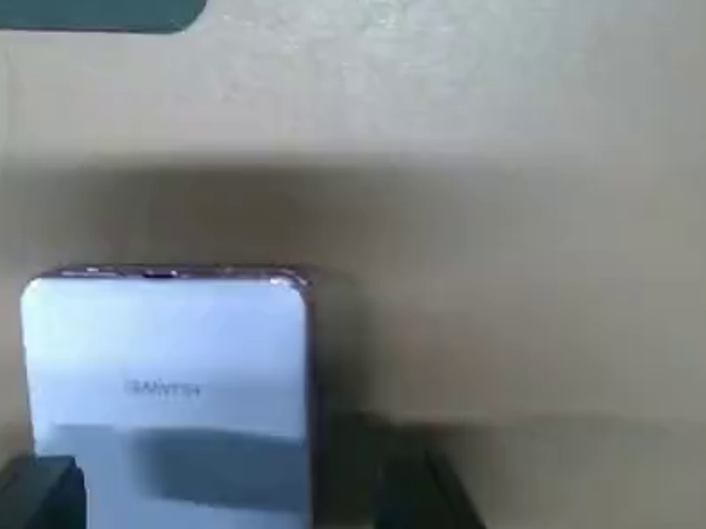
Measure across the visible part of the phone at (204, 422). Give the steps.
Real size ~ 7.1 cm
Endpoints: (33, 422), (310, 422)
Size in the image = 310 - 33 = 277 px
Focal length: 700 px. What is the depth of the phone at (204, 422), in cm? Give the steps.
Depth = focal length * real size / size in the image = 700 * 7.1 / 277 = 17.9 cm
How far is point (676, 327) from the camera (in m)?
0.181
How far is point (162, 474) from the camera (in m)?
0.177
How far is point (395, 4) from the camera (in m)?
0.168
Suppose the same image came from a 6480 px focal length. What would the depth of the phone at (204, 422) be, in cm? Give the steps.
Depth = focal length * real size / size in the image = 6480 * 7.1 / 277 = 166.1 cm
